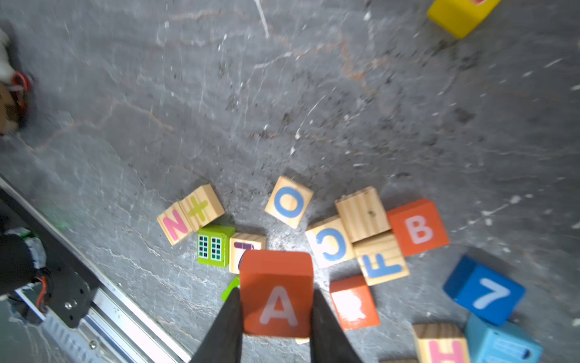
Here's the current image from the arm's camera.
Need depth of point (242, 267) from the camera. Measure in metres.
~0.082 metres
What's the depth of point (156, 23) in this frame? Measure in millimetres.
~192 millimetres
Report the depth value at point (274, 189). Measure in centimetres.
~16.4 centimetres
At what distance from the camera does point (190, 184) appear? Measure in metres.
~0.199 metres
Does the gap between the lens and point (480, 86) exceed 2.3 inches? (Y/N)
Y
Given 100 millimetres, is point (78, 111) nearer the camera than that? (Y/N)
N
